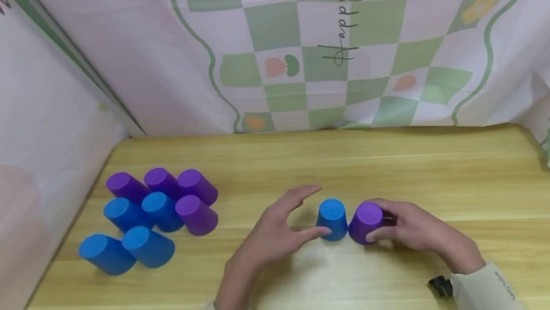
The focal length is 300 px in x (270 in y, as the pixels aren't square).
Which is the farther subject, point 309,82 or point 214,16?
point 309,82

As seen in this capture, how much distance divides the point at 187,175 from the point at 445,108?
0.55 metres

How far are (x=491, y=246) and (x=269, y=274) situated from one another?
0.40 meters

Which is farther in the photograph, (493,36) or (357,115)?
(357,115)

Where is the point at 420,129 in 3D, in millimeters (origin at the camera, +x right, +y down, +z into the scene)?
(352, -69, 693)

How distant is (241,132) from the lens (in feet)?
2.58

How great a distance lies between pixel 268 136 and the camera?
0.76 meters

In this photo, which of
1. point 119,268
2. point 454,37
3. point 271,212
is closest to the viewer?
point 271,212

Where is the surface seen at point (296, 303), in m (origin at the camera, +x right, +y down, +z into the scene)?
(0.036, 0.268, 0.505)

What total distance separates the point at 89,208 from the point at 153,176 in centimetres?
18.4

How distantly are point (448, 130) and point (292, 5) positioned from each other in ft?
1.60

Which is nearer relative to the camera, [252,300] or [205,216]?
[252,300]

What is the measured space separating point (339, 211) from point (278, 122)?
0.30 meters

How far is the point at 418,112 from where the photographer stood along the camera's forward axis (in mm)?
626

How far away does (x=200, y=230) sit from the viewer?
0.59 meters

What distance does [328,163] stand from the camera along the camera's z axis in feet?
2.18

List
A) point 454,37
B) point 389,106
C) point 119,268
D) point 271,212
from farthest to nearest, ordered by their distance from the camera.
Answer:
1. point 389,106
2. point 119,268
3. point 454,37
4. point 271,212

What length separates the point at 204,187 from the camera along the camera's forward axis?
24.26 inches

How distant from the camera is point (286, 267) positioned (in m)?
0.55

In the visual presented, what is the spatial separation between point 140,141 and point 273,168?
0.37 metres

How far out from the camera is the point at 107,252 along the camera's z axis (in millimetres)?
547

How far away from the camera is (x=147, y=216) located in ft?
1.89

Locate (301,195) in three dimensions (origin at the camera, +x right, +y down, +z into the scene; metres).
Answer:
(0.042, 0.069, 0.468)
